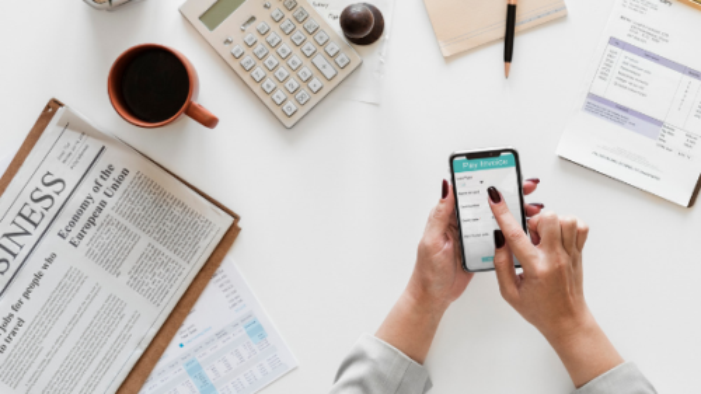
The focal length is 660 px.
[request] What's the minimum gripper opening that fits around the orange coffee mug, in centimeters? Number only.
[reply] 8.7
[request] Guess the length of the smartphone. Measure in centimeters. Number only.
[reply] 12.7
[request] Roughly how long would you say the orange coffee mug is, in centimeters? Number only.
[reply] 12.1
[request] To grasp the smartphone, what opening width is needed, in centimeters? Number only.
[reply] 7.0
